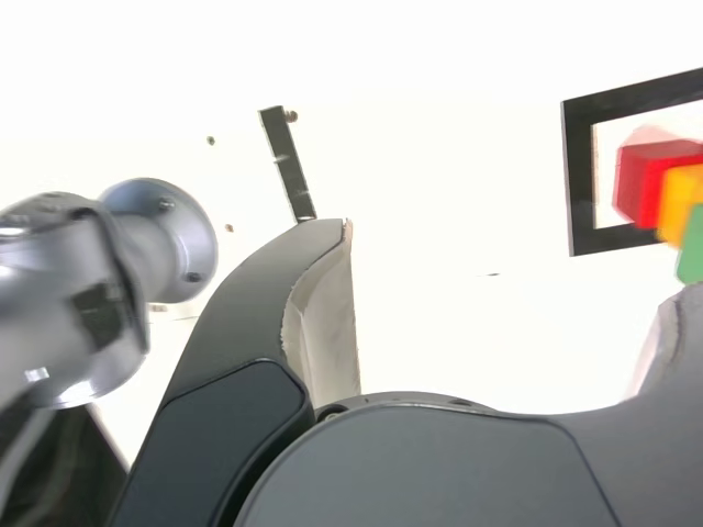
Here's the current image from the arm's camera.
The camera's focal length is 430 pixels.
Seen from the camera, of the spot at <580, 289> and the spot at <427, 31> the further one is the spot at <580, 289>.
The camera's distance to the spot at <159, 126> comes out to 30.9cm.
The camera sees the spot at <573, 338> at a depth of 32.9cm.
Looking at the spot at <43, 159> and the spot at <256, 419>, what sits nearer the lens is the spot at <256, 419>.
